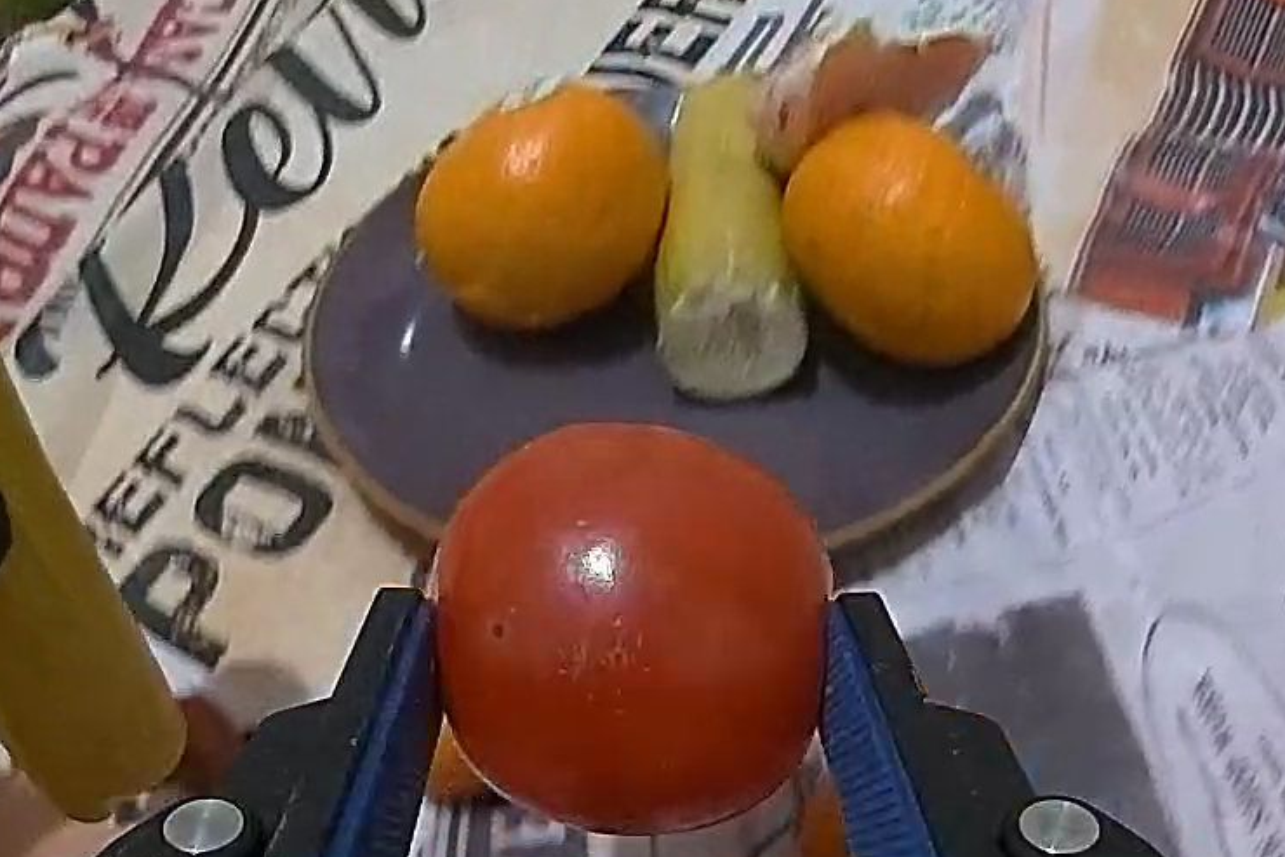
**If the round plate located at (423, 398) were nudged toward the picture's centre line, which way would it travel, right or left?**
Right.

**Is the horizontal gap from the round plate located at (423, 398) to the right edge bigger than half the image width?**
Yes.

